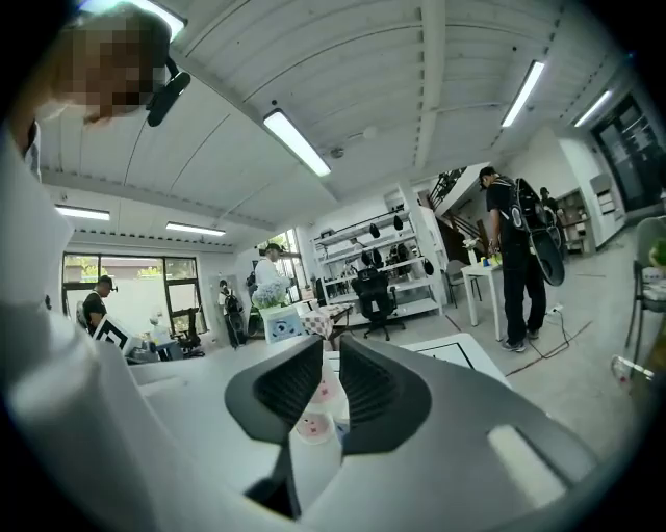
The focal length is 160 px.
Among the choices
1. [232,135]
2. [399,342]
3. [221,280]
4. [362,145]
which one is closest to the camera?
[232,135]

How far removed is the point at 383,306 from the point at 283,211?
3049mm

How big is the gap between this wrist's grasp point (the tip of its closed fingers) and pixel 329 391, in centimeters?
17.3

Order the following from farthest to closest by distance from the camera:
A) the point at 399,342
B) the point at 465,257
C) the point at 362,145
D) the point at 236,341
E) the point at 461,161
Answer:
the point at 465,257
the point at 236,341
the point at 461,161
the point at 362,145
the point at 399,342

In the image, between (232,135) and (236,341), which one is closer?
(232,135)

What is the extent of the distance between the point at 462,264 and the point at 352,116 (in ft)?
9.942

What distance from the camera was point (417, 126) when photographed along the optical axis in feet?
6.041

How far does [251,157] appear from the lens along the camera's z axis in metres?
1.807

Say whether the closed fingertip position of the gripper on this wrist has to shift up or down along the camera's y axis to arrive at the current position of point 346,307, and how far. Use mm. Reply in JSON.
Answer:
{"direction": "down", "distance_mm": 616}

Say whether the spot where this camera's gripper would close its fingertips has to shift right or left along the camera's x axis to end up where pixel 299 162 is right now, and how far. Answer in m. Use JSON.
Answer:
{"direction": "left", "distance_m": 0.476}

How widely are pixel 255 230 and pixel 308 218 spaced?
1.593m

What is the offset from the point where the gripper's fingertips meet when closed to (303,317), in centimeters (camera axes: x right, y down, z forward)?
(-39.3, 72.4, 189.9)

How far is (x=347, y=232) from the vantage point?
10.065 feet

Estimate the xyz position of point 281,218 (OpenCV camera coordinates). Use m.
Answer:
(-1.380, -1.082, 4.004)

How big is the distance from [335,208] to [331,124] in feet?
6.728

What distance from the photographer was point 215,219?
2720 mm

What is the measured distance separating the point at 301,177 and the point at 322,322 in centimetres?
238.9

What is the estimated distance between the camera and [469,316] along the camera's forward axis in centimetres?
178.0

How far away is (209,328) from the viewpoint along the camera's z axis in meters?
3.505

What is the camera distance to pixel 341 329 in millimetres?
2108

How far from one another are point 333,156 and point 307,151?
1.206 feet

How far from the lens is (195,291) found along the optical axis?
3597 mm

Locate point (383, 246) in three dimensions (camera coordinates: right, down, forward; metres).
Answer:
(0.903, -0.227, 2.757)

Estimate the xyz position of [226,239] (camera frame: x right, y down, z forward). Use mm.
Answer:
(-3212, -595, 4180)

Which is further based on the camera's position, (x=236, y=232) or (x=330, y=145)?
(x=236, y=232)

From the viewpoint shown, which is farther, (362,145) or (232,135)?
(362,145)

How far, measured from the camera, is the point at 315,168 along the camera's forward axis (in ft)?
6.491
